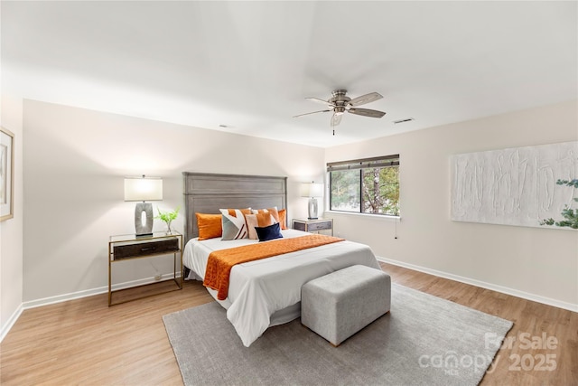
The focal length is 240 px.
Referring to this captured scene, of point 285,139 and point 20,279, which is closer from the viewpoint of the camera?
point 20,279

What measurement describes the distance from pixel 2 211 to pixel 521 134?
5.84m

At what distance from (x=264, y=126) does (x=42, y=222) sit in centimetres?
311

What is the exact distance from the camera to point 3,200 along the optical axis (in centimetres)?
226

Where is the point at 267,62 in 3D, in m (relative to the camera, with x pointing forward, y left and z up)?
(1.99, 0.18, 1.08)

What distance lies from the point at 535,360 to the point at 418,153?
119 inches

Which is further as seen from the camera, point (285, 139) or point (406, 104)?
point (285, 139)

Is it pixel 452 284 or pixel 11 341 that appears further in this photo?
pixel 452 284

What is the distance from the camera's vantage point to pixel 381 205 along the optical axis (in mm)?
4926

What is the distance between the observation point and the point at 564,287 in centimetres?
283

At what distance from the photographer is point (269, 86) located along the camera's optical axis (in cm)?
244

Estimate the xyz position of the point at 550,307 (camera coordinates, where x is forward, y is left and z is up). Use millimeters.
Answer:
(2836, -3090, -1356)

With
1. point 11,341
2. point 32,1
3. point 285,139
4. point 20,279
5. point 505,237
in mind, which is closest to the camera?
point 32,1

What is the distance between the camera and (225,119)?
357 cm

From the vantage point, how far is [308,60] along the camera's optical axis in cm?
195

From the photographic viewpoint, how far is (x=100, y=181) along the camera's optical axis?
320 centimetres

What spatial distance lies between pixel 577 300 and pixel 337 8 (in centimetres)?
405

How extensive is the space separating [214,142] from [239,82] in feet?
6.54

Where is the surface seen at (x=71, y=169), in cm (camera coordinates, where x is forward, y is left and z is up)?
(302, 273, 30)

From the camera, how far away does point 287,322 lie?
8.25 feet

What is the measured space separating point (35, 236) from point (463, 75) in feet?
16.0

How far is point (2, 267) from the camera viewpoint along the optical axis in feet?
7.50

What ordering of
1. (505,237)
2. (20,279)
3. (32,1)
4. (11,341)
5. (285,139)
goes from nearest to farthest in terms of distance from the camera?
(32,1), (11,341), (20,279), (505,237), (285,139)
